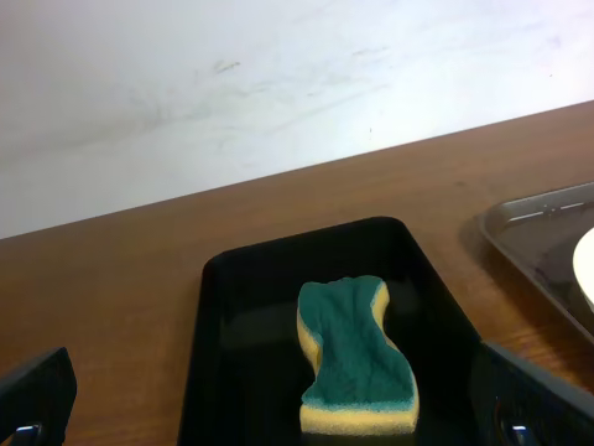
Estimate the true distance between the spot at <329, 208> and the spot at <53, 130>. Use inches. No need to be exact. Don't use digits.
Sixteen inches
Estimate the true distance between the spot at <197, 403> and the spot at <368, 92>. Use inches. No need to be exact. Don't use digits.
Nineteen inches
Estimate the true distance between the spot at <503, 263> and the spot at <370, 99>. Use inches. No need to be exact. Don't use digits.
Thirteen inches
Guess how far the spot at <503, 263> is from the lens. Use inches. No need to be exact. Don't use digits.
Fourteen inches
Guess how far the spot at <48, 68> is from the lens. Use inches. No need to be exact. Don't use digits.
Twenty-one inches
